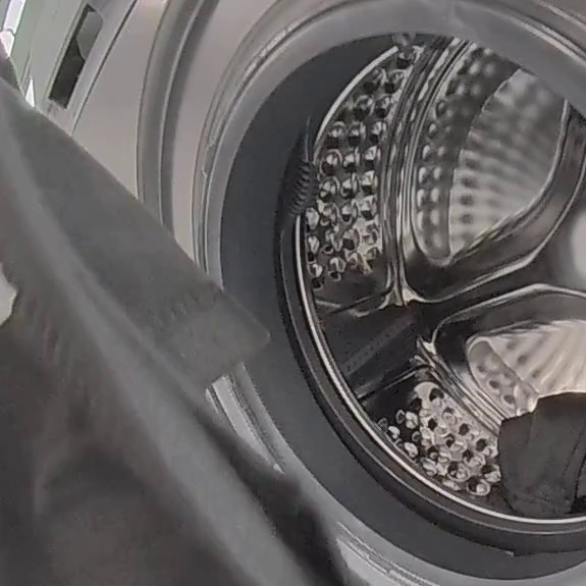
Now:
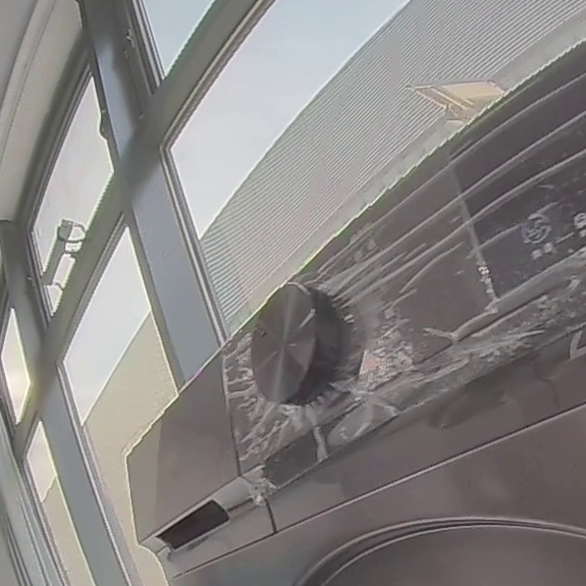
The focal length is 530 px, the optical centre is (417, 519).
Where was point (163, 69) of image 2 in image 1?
out of view
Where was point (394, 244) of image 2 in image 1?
out of view
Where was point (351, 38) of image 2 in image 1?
out of view
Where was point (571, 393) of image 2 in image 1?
out of view
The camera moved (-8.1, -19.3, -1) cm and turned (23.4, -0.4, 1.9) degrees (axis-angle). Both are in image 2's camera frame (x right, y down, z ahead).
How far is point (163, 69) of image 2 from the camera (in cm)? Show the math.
Match in image 1: out of view, so can't triangulate
Depth by eye ≈ 124.3 cm
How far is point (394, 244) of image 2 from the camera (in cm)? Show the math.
Match in image 1: out of view, so can't triangulate
Depth by eye ≈ 20.8 cm
